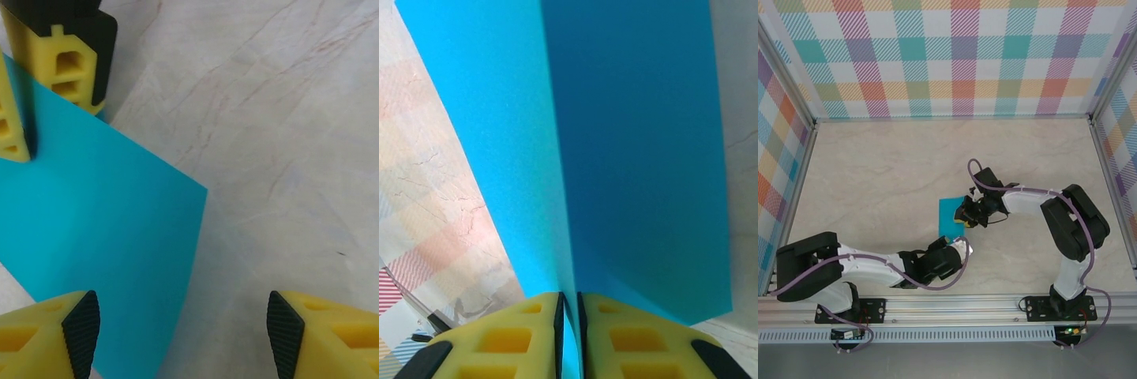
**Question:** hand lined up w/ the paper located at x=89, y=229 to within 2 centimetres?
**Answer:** nope

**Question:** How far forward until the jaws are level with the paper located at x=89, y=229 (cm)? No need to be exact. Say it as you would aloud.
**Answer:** four centimetres

